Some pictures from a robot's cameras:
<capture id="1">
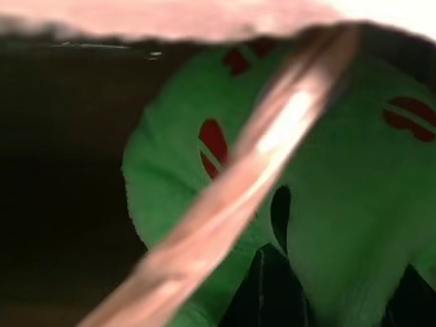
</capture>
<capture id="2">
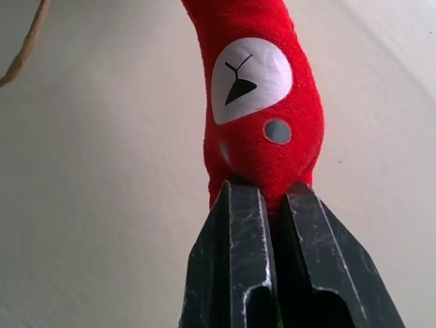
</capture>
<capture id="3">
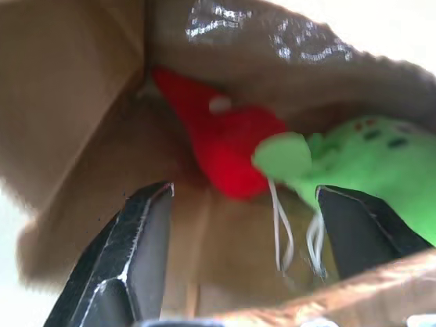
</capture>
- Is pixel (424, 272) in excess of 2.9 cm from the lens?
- Yep
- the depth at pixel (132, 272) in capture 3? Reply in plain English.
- I'd say 6.4 cm.
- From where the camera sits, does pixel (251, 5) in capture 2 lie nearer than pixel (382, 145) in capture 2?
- Yep
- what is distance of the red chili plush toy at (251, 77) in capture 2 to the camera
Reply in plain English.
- It's roughly 9.0 cm from the lens.
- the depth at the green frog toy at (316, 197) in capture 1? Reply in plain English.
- The camera is 7.6 cm from the green frog toy at (316, 197) in capture 1.
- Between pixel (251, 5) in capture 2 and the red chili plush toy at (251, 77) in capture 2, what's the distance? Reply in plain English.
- That's roughly 2.2 cm.
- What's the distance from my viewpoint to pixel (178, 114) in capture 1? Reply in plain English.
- About 10.1 cm.
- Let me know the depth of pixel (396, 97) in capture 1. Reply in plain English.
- Depth: 8.0 cm.
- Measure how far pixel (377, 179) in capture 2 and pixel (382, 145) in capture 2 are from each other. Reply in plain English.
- Around 1.7 cm.
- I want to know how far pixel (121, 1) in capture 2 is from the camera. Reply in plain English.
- It's about 15.2 cm away.
